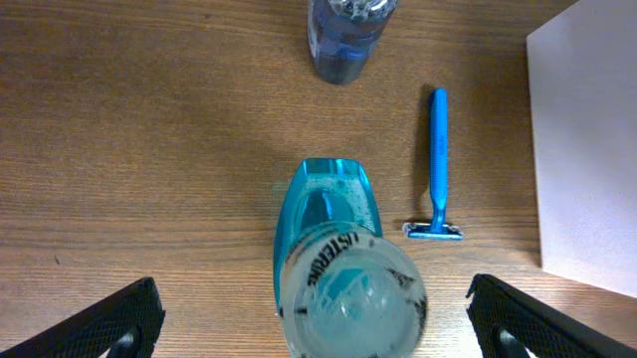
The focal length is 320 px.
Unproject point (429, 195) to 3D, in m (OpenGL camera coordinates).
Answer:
(0.084, -0.012, -0.248)

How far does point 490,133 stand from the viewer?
256 mm

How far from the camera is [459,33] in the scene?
26.0cm

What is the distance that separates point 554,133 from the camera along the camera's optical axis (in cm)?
23.0

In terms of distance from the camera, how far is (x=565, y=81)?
220 millimetres

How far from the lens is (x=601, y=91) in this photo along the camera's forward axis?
194 mm

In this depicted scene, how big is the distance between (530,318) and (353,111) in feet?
0.65

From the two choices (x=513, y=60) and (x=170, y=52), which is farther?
(x=513, y=60)

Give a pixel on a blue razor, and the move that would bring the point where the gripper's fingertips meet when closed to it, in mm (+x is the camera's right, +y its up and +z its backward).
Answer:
[437,164], offset (87, 44, -140)

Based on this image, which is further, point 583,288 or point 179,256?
point 583,288

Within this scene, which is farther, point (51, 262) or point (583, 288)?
point (583, 288)

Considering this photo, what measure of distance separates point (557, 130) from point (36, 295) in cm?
38.3

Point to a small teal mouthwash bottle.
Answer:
(333, 268)

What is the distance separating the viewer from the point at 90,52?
23.5 cm

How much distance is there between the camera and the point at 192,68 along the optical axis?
24.0 centimetres

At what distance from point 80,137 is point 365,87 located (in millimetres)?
213

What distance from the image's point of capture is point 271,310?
23.3 cm

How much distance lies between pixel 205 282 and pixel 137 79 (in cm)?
15.7

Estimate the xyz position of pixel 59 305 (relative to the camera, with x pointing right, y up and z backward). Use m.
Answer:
(-0.180, -0.088, -0.221)
